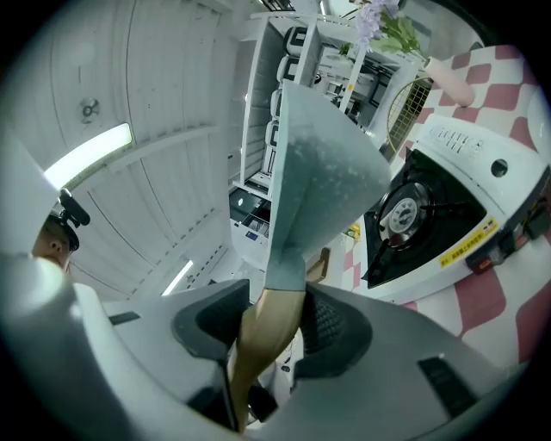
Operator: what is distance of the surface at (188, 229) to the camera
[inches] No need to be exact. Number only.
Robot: 99
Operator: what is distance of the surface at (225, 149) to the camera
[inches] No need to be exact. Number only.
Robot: 87
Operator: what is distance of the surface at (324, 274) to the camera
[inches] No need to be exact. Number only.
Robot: 92
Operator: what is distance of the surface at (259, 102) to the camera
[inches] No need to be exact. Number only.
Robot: 44
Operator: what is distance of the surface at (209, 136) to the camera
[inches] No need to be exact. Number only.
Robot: 76
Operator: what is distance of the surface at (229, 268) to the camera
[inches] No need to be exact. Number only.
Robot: 166
